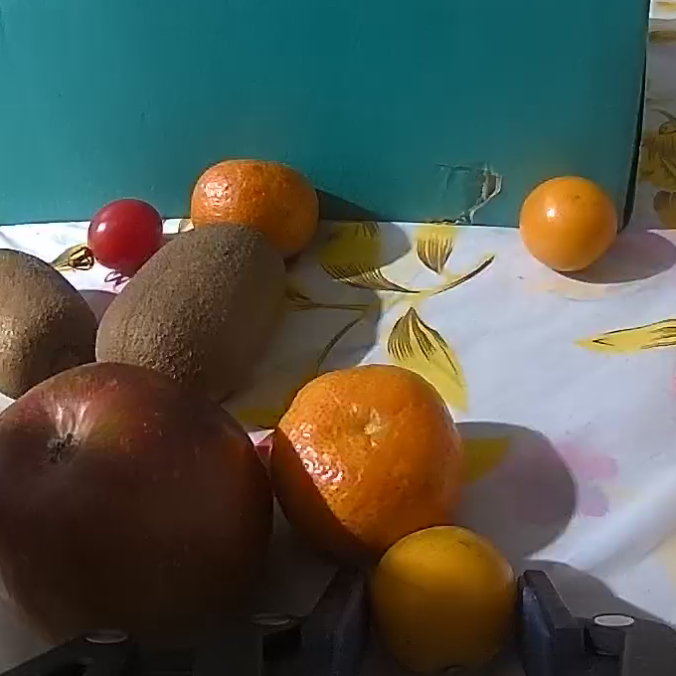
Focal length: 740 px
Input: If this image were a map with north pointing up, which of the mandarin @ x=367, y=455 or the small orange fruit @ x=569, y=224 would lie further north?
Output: The small orange fruit.
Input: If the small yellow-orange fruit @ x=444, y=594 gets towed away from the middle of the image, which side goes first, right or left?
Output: Right.
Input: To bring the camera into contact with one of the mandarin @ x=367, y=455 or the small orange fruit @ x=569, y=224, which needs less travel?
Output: The mandarin.
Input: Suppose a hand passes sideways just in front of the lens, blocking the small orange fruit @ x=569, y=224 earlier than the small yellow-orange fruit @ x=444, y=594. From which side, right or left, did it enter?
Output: Right.
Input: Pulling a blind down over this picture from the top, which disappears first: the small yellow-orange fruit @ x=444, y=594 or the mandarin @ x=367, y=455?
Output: The mandarin.
